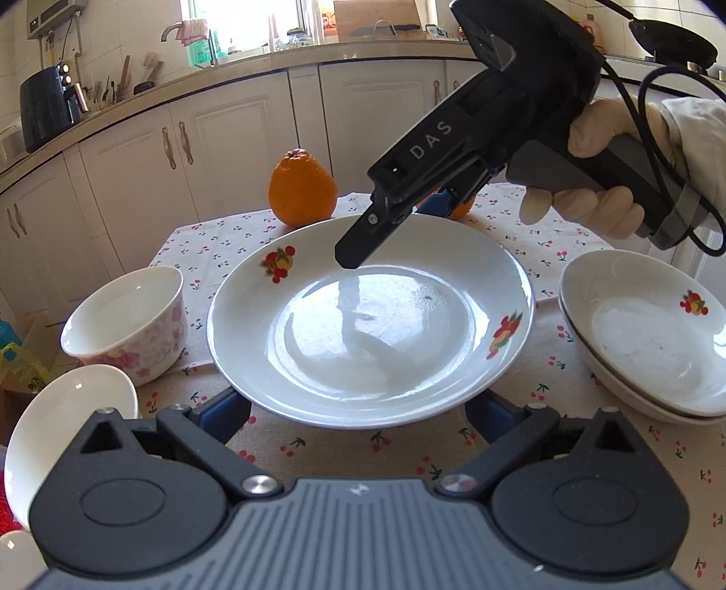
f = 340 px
Of the pair the spot at 414,237 and the spot at 203,529, the one farther out is the spot at 414,237.
The segment joining the spot at 203,529 and the pink-flowered bowl @ 129,322 has a length of 10.0 inches.
The camera sees the spot at 312,288 at a depth of 8.2 inches.
How much farther the spot at 147,118 is than the pink-flowered bowl @ 129,322 from the camera: 20.4 inches.
